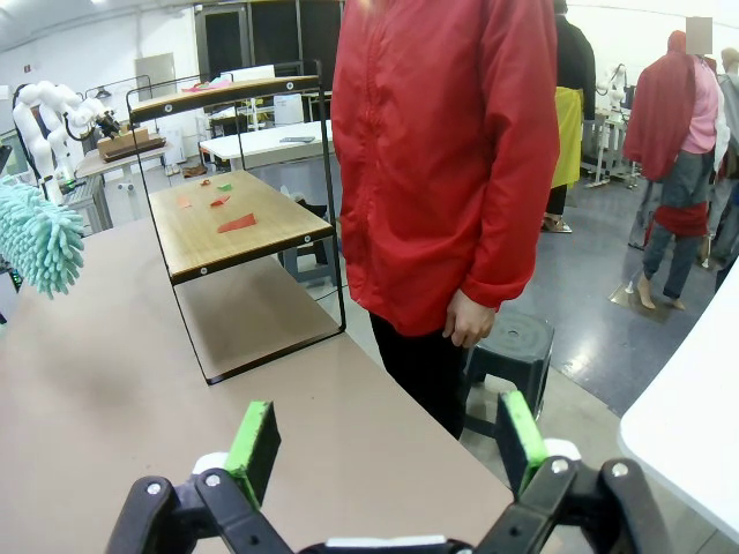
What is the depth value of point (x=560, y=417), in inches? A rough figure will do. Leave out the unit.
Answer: 56
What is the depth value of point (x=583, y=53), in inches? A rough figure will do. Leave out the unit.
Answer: 85
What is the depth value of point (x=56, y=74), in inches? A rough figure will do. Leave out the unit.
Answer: 163
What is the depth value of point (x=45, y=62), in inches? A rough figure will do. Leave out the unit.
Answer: 155
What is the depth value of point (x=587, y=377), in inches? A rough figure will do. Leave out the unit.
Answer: 63
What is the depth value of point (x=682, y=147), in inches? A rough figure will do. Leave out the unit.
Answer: 60
